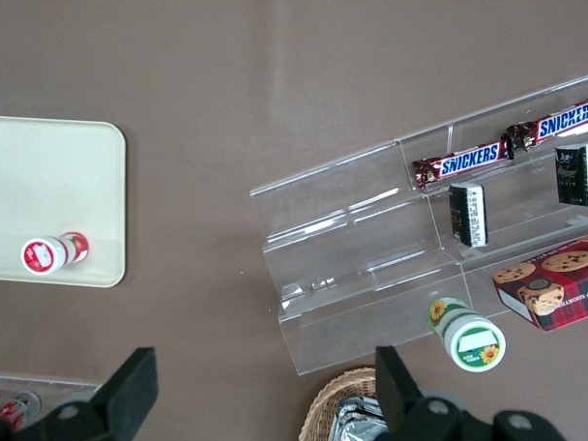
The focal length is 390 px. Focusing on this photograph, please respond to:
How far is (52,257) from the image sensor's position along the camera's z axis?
523 millimetres

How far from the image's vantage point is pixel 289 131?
0.572 meters

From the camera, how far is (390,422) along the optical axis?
12.3 cm

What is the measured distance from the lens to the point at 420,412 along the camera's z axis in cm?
9.8

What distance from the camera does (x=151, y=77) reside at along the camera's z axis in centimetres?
57.0

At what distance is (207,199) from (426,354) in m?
0.425

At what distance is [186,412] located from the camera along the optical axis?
655 mm

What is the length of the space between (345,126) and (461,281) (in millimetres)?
268

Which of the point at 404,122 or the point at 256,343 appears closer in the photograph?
the point at 404,122

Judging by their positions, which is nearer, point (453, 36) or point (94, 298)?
point (453, 36)

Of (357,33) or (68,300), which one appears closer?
(357,33)

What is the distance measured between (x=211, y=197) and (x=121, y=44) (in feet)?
0.843

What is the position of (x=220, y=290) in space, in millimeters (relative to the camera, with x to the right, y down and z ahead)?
(-117, 112, 615)

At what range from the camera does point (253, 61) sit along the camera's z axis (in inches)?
21.99

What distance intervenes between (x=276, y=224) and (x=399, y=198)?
191mm

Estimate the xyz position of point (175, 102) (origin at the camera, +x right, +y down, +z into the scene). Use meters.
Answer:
(-0.177, -0.177, 0.574)

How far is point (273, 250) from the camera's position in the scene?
1.944 feet

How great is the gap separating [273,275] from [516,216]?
378mm

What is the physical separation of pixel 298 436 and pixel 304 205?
385 mm

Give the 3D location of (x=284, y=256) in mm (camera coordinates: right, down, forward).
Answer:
(-14, 56, 598)

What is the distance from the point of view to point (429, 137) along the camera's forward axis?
1.852 ft
